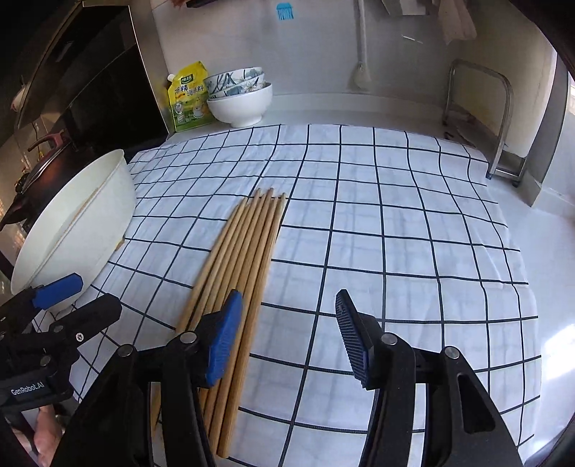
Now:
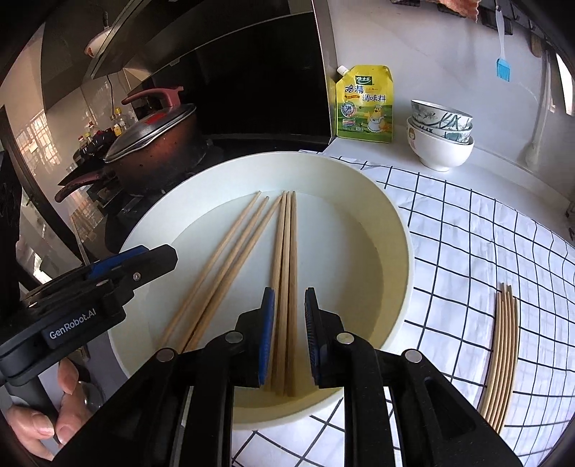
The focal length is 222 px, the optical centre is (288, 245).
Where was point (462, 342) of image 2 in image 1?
[181, 248]
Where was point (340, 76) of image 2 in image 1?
[170, 83]
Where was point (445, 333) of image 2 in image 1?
[167, 243]
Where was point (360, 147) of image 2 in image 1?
[187, 134]
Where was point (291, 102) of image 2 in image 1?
[138, 117]
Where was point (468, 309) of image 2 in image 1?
[196, 219]
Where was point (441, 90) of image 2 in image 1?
[246, 59]
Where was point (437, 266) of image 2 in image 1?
[184, 196]
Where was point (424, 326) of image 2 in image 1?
[153, 241]
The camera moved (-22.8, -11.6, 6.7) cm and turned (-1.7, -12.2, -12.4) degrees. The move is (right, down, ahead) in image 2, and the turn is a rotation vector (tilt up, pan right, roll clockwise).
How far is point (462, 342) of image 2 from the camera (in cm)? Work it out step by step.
In image 1: (181, 248)
Lens distortion: too large to triangulate
Depth ≈ 15.0 cm
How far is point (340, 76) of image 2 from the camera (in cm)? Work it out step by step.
In image 1: (170, 83)
Lens distortion: too large to triangulate
Depth ≈ 36.8 cm
